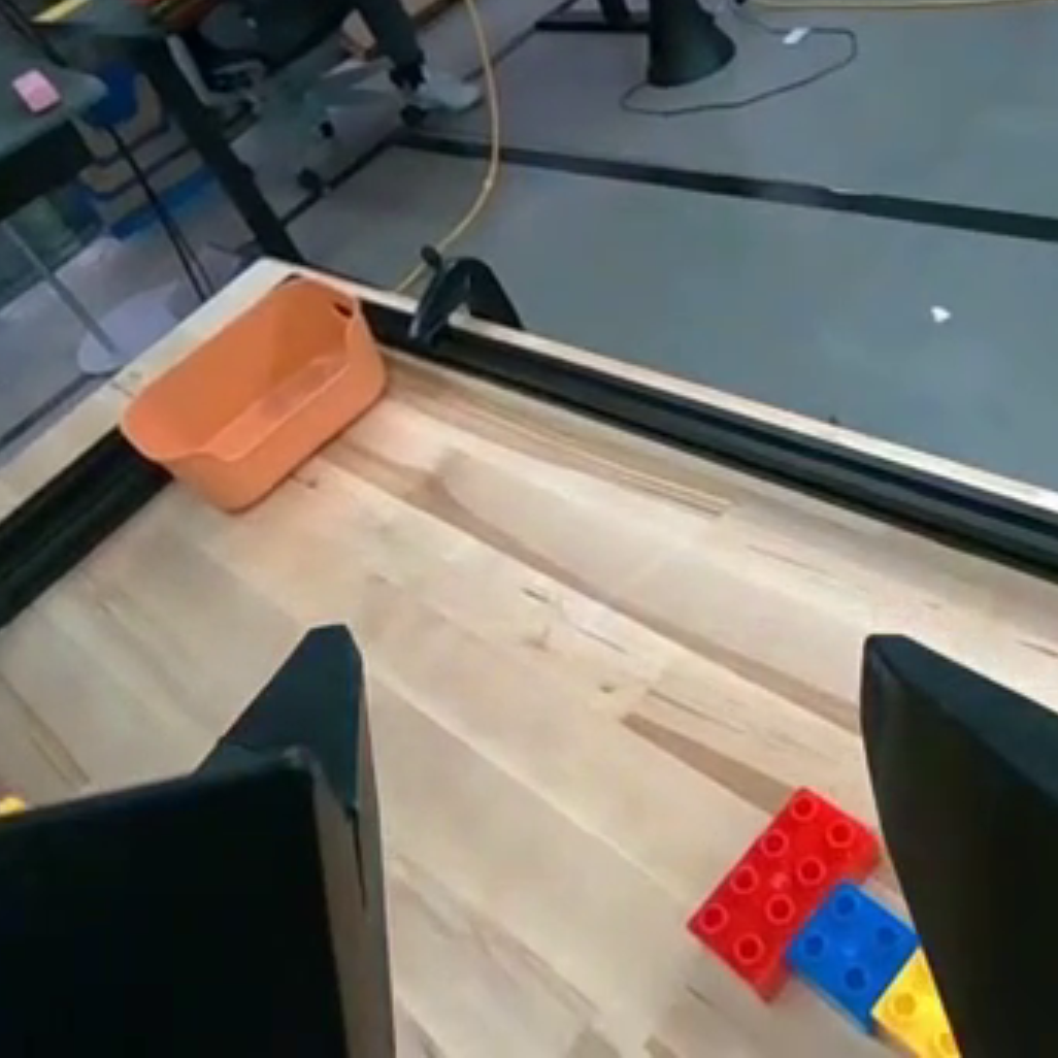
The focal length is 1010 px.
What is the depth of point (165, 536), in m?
0.627
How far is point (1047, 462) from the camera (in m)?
1.559
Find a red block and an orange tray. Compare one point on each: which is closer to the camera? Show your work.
Red block: at (815, 852), depth ~ 34.0 cm
Orange tray: at (270, 388), depth ~ 68.4 cm
Depths: 34.0 < 68.4
Closer to the camera: red block
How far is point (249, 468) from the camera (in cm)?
59.7
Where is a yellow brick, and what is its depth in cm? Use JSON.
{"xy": [911, 1000], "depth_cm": 29.9}
